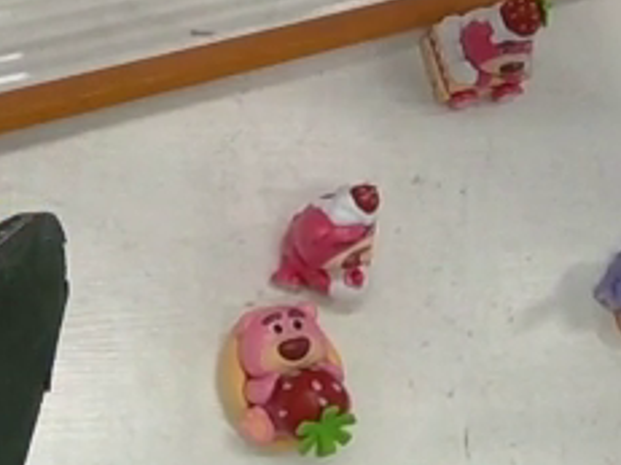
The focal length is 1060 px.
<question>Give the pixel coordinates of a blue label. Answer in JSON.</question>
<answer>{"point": null}</answer>
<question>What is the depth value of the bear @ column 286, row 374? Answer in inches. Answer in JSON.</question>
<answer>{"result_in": 17.0}</answer>
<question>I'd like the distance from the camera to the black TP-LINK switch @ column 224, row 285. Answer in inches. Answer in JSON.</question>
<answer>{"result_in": null}</answer>
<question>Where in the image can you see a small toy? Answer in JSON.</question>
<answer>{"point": [485, 49]}</answer>
